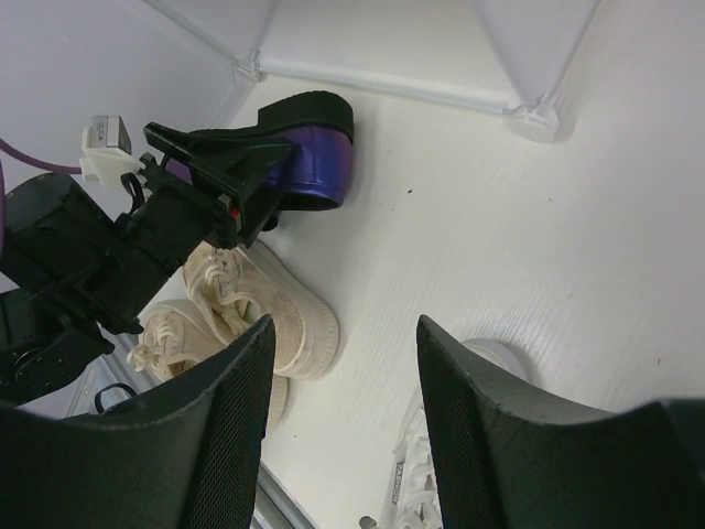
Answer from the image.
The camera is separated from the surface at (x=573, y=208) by 31 centimetres.
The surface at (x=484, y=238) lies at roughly 35 centimetres from the camera.
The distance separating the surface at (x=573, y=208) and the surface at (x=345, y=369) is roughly 24 centimetres.
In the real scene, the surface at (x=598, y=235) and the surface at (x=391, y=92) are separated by 24 centimetres, point to point.
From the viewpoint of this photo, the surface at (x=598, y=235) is 30 centimetres away.
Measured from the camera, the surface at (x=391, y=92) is 43 centimetres away.
